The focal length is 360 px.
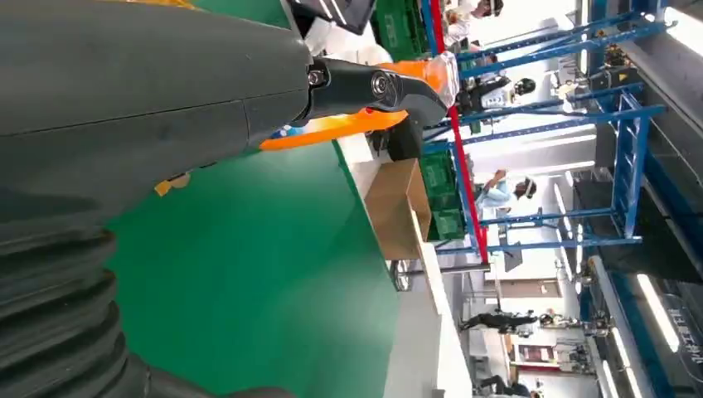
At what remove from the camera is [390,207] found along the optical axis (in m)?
0.915
